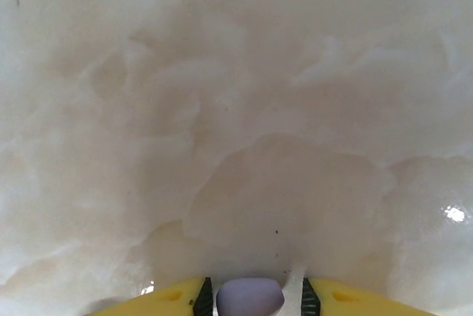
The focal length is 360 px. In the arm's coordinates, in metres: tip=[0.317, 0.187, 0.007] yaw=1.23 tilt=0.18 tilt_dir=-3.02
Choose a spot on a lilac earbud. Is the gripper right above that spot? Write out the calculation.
Lilac earbud: at (245, 304)
Where the gripper would land: (258, 295)
Offset right in the picture ≈ -0.003 m
Offset up in the picture ≈ 0.002 m
Picture right, in the arm's axes = (cos(yaw), sin(yaw)) = (cos(1.23), sin(1.23)) = (0.334, 0.942)
Picture up, in the arm's axes = (-sin(yaw), cos(yaw)) = (-0.942, 0.334)
Move = offset right × picture right + offset up × picture up = -0.003 × (0.334, 0.942) + 0.002 × (-0.942, 0.334) = (-0.003, -0.002) m
New position = tip + move = (0.317, 0.187) + (-0.003, -0.002) = (0.314, 0.185) m
Length of the move = √((-0.003)² + (-0.002)²) = 0.004 m
Lined up (within 0.02 m)? 0.004 < 0.02, so yes
